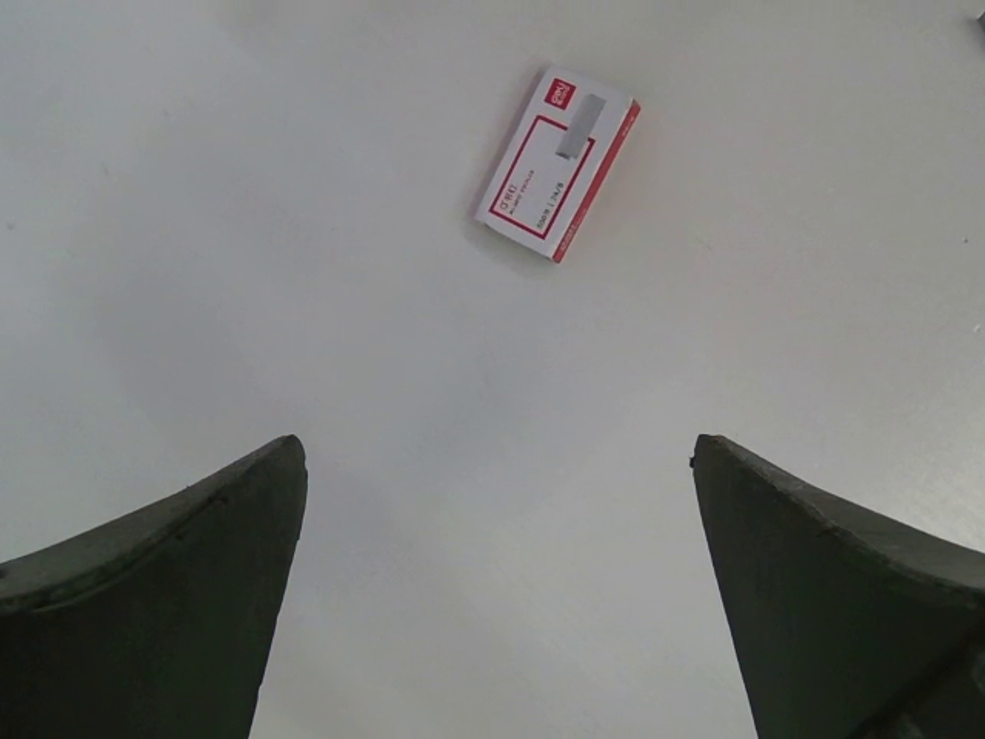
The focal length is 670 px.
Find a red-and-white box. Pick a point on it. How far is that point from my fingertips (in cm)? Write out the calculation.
Where the fingertips would meet: pixel (499, 452), depth ≈ 14.9 cm
Red-and-white box: pixel (577, 119), depth ≈ 25.9 cm
Forward = object depth − fingertip depth = 25.9 − 14.9 = 11.0 cm
Right of the fingertips ≈ 2.9 cm
Down from the fingertips ≈ -11.7 cm
Total distance = √(forward² + right² + down²) = √(11.0² + 2.9² + (-11.7)²) = 16.3 cm
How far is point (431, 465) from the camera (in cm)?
29.3
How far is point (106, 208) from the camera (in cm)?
33.8
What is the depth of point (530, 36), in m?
0.27
